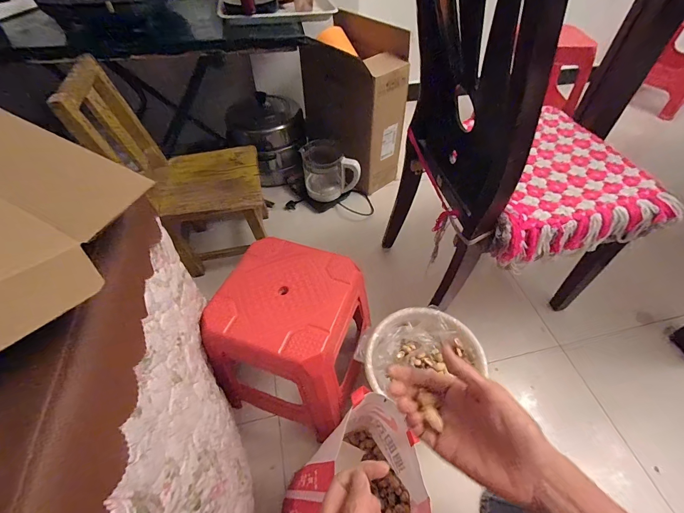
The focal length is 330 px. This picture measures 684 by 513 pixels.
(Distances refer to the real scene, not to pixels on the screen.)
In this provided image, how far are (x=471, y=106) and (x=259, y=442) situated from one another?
36.72 inches

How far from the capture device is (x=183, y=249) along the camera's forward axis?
1.051 metres

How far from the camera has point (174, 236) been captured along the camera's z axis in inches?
40.12

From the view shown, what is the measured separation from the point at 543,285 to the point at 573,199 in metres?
0.433

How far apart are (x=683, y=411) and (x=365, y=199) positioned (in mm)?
1257

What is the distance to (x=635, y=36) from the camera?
41.63 inches

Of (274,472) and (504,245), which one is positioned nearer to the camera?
(504,245)

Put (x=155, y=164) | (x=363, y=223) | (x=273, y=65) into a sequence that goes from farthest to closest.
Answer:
(x=273, y=65)
(x=363, y=223)
(x=155, y=164)

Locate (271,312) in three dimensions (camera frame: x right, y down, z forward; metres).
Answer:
(-0.128, 0.101, 0.601)

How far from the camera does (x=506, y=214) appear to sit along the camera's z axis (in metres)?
0.628

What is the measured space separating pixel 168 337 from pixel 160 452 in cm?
12.4

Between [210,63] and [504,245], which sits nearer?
[504,245]

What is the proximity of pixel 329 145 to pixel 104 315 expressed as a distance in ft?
3.565

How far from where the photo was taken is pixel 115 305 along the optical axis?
0.974 ft

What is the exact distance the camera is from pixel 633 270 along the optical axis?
56.87 inches

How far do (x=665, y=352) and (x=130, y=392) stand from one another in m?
1.379

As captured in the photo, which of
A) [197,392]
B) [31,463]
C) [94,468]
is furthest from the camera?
[197,392]

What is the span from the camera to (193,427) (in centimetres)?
45.1

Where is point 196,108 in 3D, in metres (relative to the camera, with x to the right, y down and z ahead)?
(-0.652, -0.663, 1.492)

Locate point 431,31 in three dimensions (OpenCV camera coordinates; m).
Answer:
(0.177, -0.441, 0.645)

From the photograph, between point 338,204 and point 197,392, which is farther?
point 338,204

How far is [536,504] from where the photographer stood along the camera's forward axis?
259 millimetres

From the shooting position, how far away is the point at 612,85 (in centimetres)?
123.1
